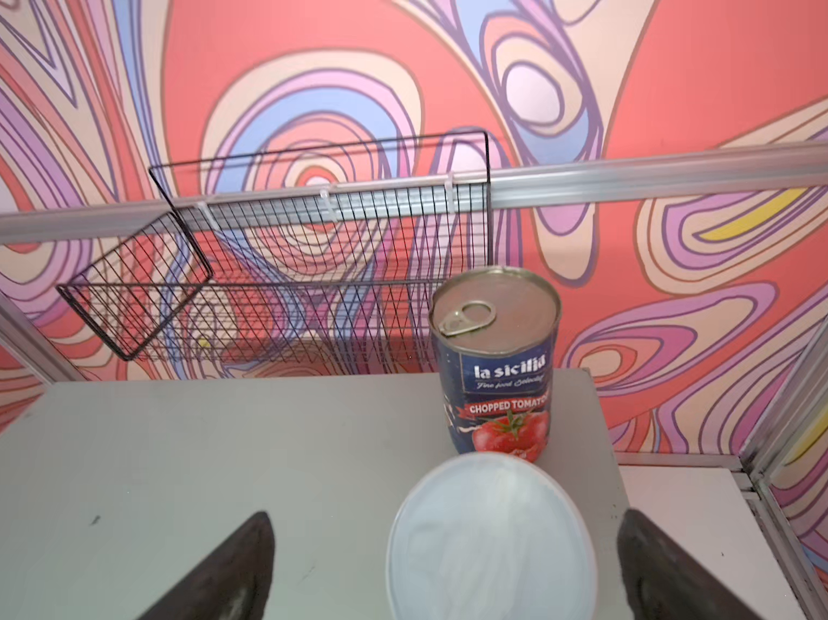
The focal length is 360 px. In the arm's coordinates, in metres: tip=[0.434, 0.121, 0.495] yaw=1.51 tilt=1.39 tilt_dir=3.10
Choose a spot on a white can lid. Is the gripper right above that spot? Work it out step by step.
White can lid: at (491, 569)
Spot straight below the gripper: (453, 603)
Error right in the image ~ 0.013 m
Error up in the image ~ 0.009 m
Image right, in the arm's axes = (cos(yaw), sin(yaw)) = (cos(1.51), sin(1.51)) = (0.061, 0.998)
Image up, in the arm's axes = (-sin(yaw), cos(yaw)) = (-0.998, 0.061)
Move = error right * image right + error up * image up = 0.013 * (0.061, 0.998) + 0.009 * (-0.998, 0.061) = (-0.008, 0.014) m
New position = tip + move = (0.434, 0.121) + (-0.008, 0.014) = (0.426, 0.135) m
Length of the move = sqrt((-0.008)**2 + 0.014**2) = 0.016 m
Lined up (within 0.02 m)? 0.016 < 0.02, so yes
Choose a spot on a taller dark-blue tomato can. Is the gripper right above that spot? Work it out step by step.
Taller dark-blue tomato can: at (495, 312)
Spot straight below the gripper: (453, 603)
Error right in the image ~ 0.030 m
Error up in the image ~ 0.116 m
Image right, in the arm's axes = (cos(yaw), sin(yaw)) = (cos(1.51), sin(1.51)) = (0.061, 0.998)
Image up, in the arm's axes = (-sin(yaw), cos(yaw)) = (-0.998, 0.061)
Move = error right * image right + error up * image up = 0.030 * (0.061, 0.998) + 0.116 * (-0.998, 0.061) = (-0.114, 0.037) m
New position = tip + move = (0.434, 0.121) + (-0.114, 0.037) = (0.320, 0.158) m
Length of the move = sqrt((-0.114)**2 + 0.037**2) = 0.120 m
Lined up (within 0.02 m)? 0.120 >= 0.02, so no
